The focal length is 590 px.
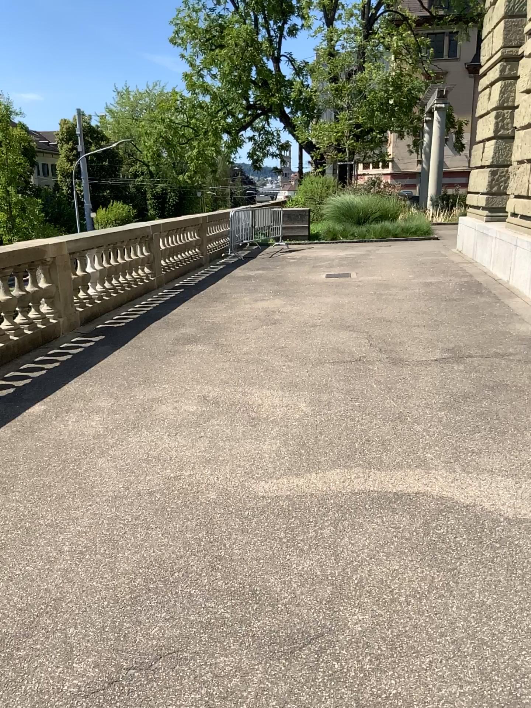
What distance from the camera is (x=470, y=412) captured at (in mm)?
3963

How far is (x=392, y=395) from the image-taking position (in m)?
4.34

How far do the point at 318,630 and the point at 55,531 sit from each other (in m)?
1.41

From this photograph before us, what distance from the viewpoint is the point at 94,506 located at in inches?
119

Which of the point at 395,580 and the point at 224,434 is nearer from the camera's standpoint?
the point at 395,580

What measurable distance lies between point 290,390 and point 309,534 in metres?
1.98

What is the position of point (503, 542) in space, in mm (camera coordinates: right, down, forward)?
(1033, 847, 2543)

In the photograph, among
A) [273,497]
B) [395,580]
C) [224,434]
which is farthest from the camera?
[224,434]

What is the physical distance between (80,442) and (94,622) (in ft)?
6.01

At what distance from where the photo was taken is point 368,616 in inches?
84.4

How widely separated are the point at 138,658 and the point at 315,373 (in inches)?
124

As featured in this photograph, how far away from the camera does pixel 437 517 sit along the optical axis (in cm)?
276

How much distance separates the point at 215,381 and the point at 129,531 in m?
2.25

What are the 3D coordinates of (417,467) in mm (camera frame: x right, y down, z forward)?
(856, 677, 3287)

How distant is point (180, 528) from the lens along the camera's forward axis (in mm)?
2783

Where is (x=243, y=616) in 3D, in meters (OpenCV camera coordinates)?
(-0.08, 1.01, 2.19)

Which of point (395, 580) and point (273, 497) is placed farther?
point (273, 497)

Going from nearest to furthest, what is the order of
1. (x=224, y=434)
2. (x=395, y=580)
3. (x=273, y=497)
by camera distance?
(x=395, y=580) → (x=273, y=497) → (x=224, y=434)

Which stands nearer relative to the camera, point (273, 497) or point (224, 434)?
point (273, 497)

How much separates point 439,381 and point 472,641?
106 inches

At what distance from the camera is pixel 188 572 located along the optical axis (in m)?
2.45

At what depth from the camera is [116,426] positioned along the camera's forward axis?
415 cm

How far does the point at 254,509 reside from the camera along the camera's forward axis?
2.94m
